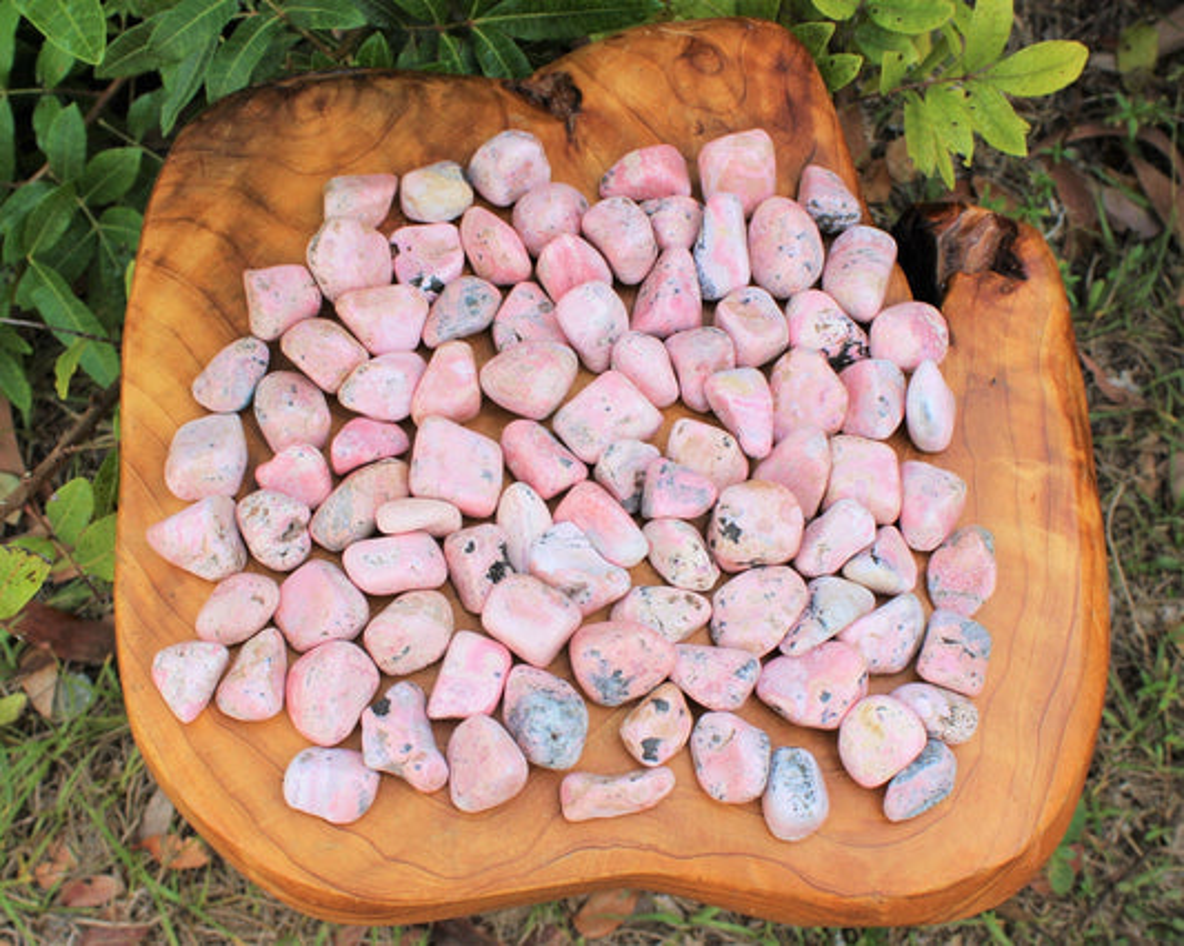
1. Compared to 5 inches, is the wooden tray wider?
Yes
2. What depth does the camera see the wooden tray at?
Approximately 18.5 inches
3. How wide do my fingers need to spread to hold the green leaf seen at x=1038, y=67?
Approximately 0.6 inches
4. If you measured the pink tumbled stone seen at x=614, y=793 with a tape, what would you get along its longest side?
Approximately 1.2 inches
5. Distance, the wooden tray seen at x=689, y=833 to the green leaf seen at x=1038, y=67?
Approximately 10.2 inches
6. depth of the green leaf seen at x=1038, y=67
Approximately 20.7 inches
